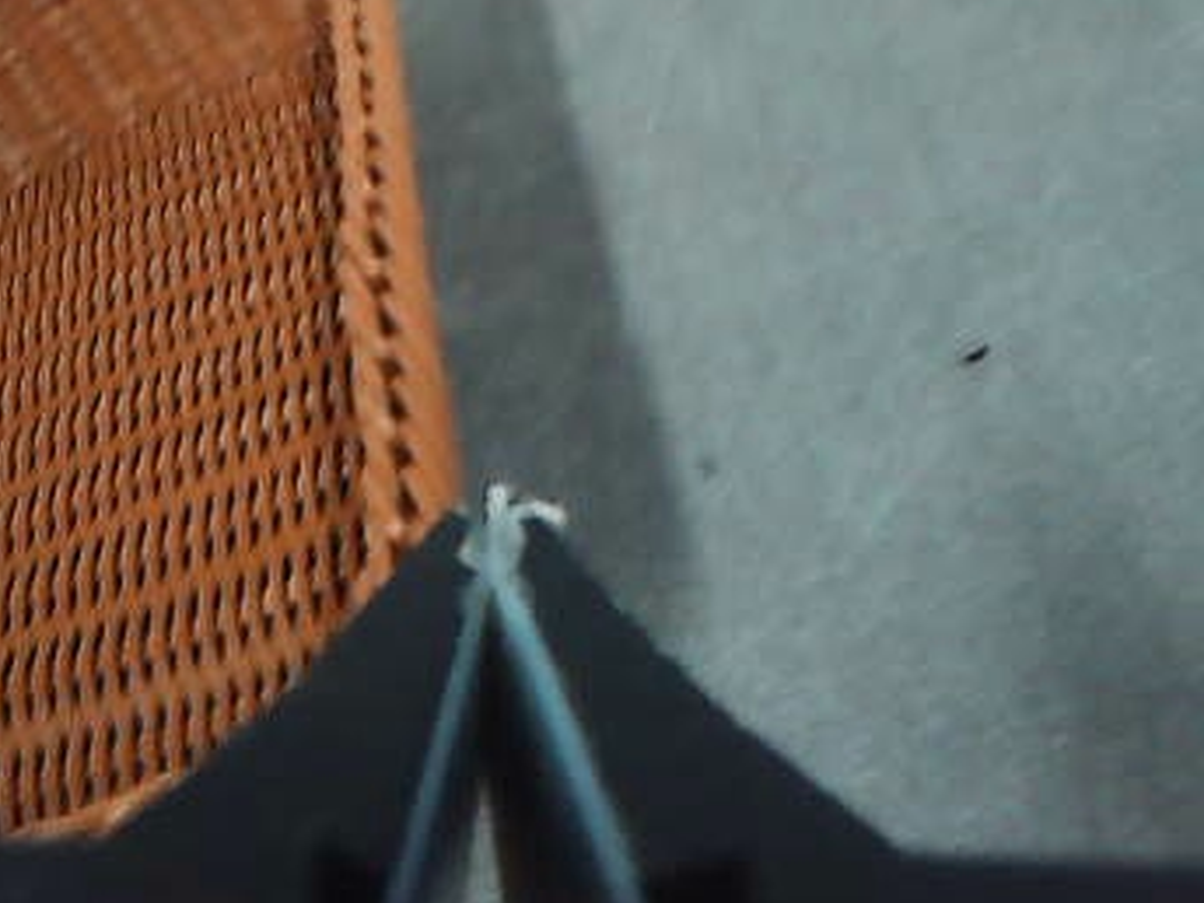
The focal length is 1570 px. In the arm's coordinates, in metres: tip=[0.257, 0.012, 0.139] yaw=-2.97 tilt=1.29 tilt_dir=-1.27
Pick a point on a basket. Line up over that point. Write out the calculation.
Basket: at (33, 428)
Spot straight below the gripper: below the image
Offset right in the image ≈ -0.172 m
Offset up in the image ≈ 0.178 m
Image right, in the arm's axes = (cos(yaw), sin(yaw)) = (cos(-2.97), sin(-2.97)) = (-0.985, -0.171)
Image up, in the arm's axes = (-sin(yaw), cos(yaw)) = (0.171, -0.985)
Move = offset right × image right + offset up × image up = -0.172 × (-0.985, -0.171) + 0.178 × (0.171, -0.985) = (0.200, -0.146) m
New position = tip + move = (0.257, 0.012) + (0.200, -0.146) = (0.457, -0.134) m
Distance to move = √(0.200² + (-0.146)²) = 0.248 m
Lined up to begin with (within 0.02 m)? 0.248 ≥ 0.02, so no
